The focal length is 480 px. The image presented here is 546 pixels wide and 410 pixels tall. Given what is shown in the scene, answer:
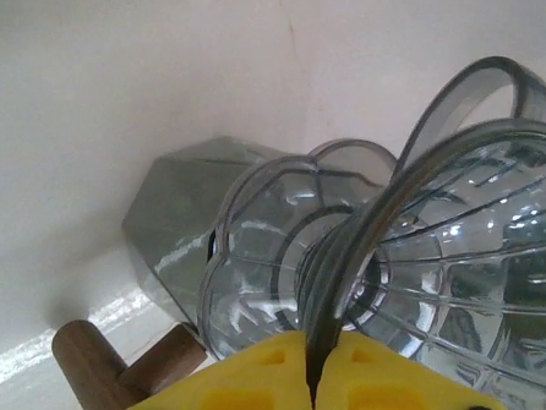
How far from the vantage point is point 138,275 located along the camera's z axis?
0.791ft

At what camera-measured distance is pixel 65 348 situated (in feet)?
0.663

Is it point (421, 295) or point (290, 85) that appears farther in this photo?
point (290, 85)

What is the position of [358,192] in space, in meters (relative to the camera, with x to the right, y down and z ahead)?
(0.028, -0.004, 0.156)

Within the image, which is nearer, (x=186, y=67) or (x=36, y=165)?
(x=36, y=165)

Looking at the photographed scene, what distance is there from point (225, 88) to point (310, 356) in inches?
7.40

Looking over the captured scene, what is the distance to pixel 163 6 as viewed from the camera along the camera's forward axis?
22.5 centimetres

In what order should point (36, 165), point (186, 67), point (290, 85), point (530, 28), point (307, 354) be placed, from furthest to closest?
1. point (530, 28)
2. point (290, 85)
3. point (186, 67)
4. point (36, 165)
5. point (307, 354)

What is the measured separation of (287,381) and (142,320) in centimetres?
18.9

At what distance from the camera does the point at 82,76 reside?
21.5 cm

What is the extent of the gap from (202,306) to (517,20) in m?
0.324

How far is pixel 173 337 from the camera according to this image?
178mm

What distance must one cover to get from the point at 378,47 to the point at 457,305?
18.7cm

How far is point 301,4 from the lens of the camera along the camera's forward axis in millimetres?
257

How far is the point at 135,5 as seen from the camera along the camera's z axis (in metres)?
0.219

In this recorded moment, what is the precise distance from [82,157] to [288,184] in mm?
110

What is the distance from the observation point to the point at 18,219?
21.4cm

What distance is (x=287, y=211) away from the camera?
0.158 meters

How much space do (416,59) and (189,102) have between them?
0.508 feet

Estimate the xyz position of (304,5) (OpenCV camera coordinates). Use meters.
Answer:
(0.017, -0.110, 0.258)

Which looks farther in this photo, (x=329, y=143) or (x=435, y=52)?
(x=435, y=52)

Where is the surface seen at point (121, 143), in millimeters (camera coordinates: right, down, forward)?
(-70, -29, 227)

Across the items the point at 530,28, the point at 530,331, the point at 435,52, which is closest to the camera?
the point at 530,331
